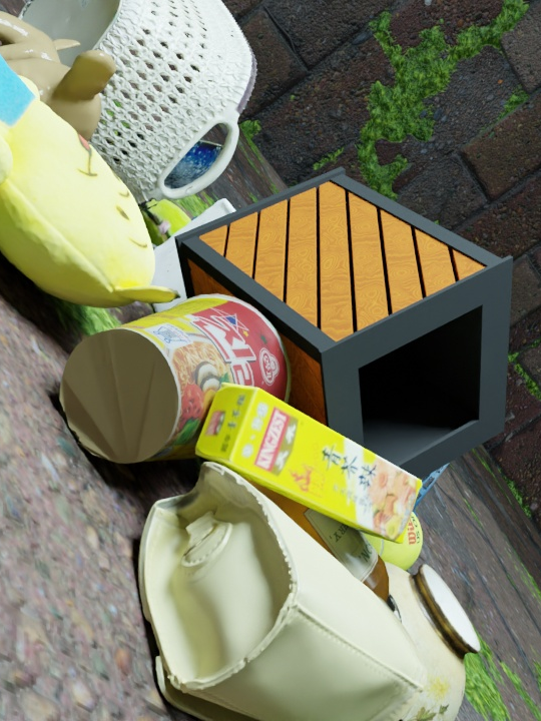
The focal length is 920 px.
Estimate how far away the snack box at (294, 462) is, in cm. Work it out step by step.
Endpoints: (207, 411), (411, 513)
Physical span ≈ 12.2 cm
Apparent span = √((411 - 207)² + (513 - 411)²) = 228 px
Distance from the camera = focal length × physical span / apparent span = 920 × 12.2 / 228 = 49.2 cm
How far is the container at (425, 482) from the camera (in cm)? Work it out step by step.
Endpoints: (209, 214), (433, 487)
Physical span ≈ 39.6 cm
Apparent span = √((433 - 209)² + (487 - 214)²) = 353 px
Distance from the camera = focal length × physical span / apparent span = 920 × 39.6 / 353 = 103.2 cm
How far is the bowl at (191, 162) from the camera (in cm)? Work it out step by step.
Endpoints: (222, 131), (172, 188)
Physical span ≈ 8.0 cm
Apparent span = √((222 - 172)² + (188 - 131)²) = 76 px
Distance from the camera = focal length × physical span / apparent span = 920 × 8.0 / 76 = 96.8 cm
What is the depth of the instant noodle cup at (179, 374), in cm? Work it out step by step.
Endpoints: (66, 421), (281, 339)
Physical span ≈ 12.6 cm
Apparent span = √((281 - 66)² + (421 - 339)²) = 230 px
Distance from the camera = focal length × physical span / apparent span = 920 × 12.6 / 230 = 50.4 cm
